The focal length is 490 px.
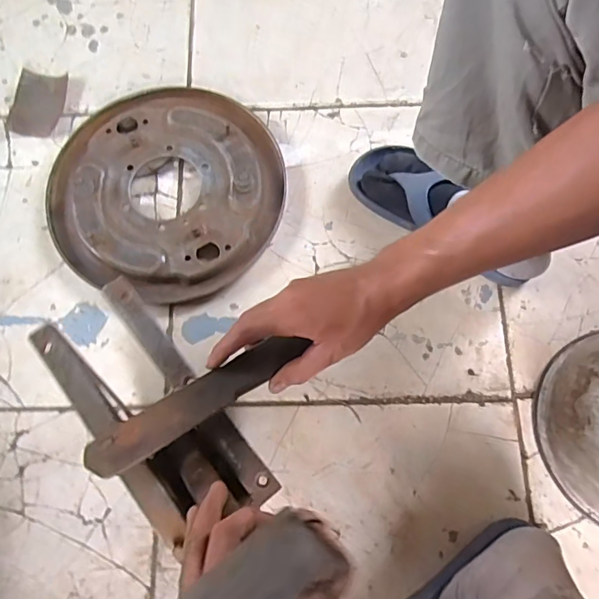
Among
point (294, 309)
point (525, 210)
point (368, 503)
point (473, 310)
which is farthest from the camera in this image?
point (473, 310)

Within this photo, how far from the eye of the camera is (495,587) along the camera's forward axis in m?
0.41

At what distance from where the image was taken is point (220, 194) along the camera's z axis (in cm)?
61.7

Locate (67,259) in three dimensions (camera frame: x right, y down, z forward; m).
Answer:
(-0.285, -0.049, 0.599)

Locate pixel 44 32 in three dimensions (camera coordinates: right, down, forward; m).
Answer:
(-0.371, -0.387, 0.707)

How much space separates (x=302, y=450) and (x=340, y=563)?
330 millimetres

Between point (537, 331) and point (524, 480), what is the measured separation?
17.3 centimetres

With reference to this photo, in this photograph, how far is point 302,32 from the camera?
706 millimetres

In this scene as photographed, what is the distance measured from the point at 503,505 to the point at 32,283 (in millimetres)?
610

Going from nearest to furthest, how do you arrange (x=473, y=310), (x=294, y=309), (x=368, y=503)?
(x=294, y=309) → (x=368, y=503) → (x=473, y=310)

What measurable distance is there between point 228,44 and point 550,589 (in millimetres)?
727

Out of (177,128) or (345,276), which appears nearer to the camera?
(345,276)

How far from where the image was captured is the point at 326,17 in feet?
2.35

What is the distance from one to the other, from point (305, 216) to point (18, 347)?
0.39 m

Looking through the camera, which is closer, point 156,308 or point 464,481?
point 464,481

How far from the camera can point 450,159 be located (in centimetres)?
46.5

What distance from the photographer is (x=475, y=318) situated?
1.927 feet

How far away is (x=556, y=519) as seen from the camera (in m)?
0.52

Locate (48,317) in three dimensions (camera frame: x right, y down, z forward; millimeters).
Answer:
(-305, 22, 593)

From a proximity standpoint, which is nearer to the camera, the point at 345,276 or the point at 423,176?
the point at 345,276

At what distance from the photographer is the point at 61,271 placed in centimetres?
61.1

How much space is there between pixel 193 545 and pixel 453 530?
0.32 meters

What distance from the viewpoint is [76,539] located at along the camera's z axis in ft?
1.73
